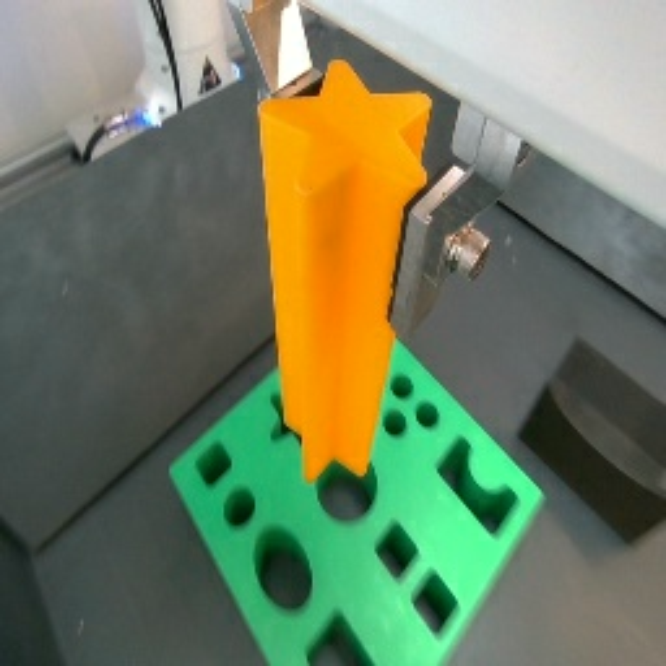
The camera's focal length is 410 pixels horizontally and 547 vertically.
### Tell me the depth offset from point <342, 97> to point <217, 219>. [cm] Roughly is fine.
Relative to point <342, 97>, point <217, 219> is further back by 30 centimeters.

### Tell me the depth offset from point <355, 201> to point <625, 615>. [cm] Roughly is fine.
Relative to point <355, 201>, point <625, 615> is further back by 22 centimeters.

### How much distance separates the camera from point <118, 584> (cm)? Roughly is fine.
From where the picture was taken, point <118, 584> is about 36 centimeters away.

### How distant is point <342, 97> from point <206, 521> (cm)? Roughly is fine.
Point <342, 97> lies at a distance from point <206, 521> of about 29 centimeters.

